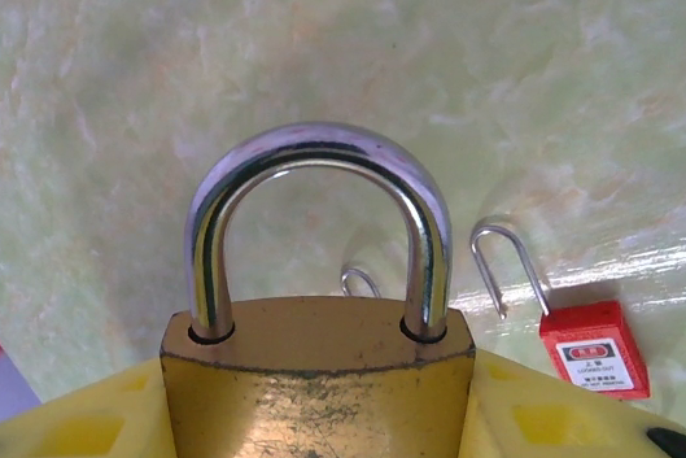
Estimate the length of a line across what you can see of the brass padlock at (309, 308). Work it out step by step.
Real size ~ 4.0 cm
Opposite edges: (192, 308), (446, 308)
Size in pixels = 446 - 192 = 254 px
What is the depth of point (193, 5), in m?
0.308
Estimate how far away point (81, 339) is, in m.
0.541
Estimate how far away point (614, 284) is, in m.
0.255
